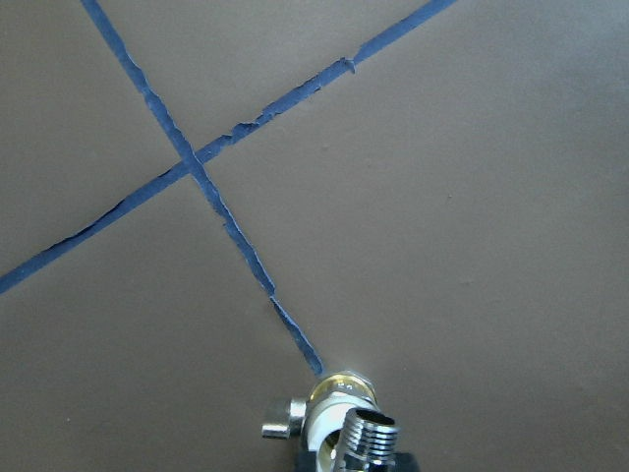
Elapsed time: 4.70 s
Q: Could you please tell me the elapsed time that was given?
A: The elapsed time given is 4.70 s.
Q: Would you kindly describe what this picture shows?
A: A shiny metal fitting with a threaded end is at the bottom of the view, over a flat grey-brown surface marked with crossing strips of blue tape.
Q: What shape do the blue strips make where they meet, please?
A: They form a cross.
Q: What distance is the spot at x=136, y=410 from the camera at?
A: Approximately 0.292 metres.
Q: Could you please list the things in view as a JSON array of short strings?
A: ["blue tape strips", "flat grey-brown surface", "metal fitting with a threaded end"]
Q: Estimate how far from the lens the spot at x=515, y=157 is.
A: Approximately 0.298 metres.
Q: How far away does the spot at x=94, y=445 sit from the point where this was shot?
A: Approximately 0.290 metres.
Q: delta depth the spot at x=223, y=191 vs the point at x=369, y=440?
A: Approximately 0.164 metres.
